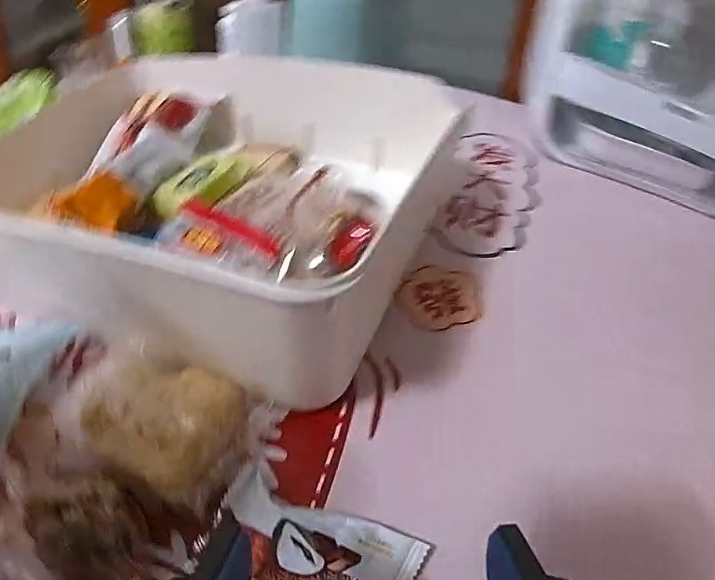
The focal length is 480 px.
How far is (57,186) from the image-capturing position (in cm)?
34.0

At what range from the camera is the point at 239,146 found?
40.4cm

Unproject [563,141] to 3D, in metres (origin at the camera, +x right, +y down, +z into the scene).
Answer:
(0.192, -0.152, 0.419)

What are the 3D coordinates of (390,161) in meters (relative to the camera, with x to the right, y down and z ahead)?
(0.025, -0.102, 0.368)

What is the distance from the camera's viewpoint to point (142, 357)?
20.8cm

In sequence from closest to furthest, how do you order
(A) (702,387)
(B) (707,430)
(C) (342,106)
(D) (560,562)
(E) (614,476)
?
(D) (560,562)
(E) (614,476)
(B) (707,430)
(A) (702,387)
(C) (342,106)

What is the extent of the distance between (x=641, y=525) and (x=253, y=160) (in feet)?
1.145

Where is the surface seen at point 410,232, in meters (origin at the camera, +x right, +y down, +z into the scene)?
(0.026, -0.029, 0.240)

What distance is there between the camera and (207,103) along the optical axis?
1.212ft

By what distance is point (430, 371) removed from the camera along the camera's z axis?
0.236m

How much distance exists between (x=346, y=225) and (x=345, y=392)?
8.1cm

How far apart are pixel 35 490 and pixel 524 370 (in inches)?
9.50

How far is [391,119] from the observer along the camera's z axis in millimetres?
347

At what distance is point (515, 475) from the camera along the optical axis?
19.5 centimetres

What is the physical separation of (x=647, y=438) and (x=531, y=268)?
0.135 m

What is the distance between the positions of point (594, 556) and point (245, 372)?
173mm

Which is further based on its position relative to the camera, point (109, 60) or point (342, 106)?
point (109, 60)

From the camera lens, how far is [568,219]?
1.175 ft

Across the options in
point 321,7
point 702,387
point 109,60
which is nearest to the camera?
point 702,387

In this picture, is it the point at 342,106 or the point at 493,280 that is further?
the point at 342,106

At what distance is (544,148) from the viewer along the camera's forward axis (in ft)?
1.441

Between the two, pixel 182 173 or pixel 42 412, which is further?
pixel 182 173

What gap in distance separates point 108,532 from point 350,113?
0.318m
